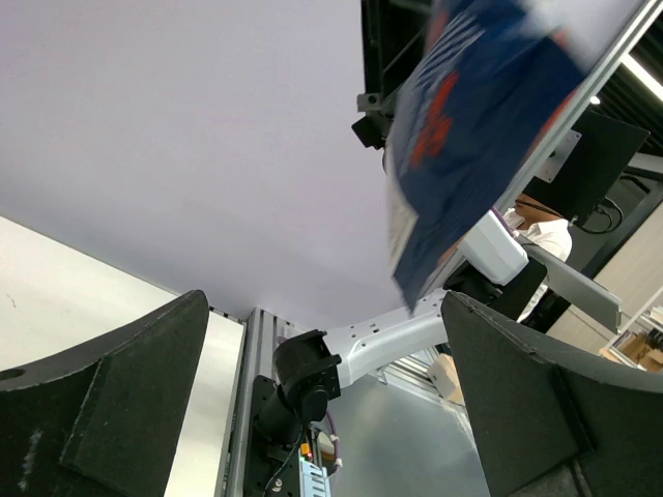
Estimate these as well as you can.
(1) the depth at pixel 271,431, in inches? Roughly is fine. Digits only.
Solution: 20
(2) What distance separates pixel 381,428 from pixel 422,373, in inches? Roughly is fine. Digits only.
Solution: 13
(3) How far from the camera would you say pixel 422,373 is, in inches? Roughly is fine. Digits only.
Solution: 40
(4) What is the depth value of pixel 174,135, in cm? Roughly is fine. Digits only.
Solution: 68
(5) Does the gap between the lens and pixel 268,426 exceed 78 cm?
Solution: no
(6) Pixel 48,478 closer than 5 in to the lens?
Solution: yes
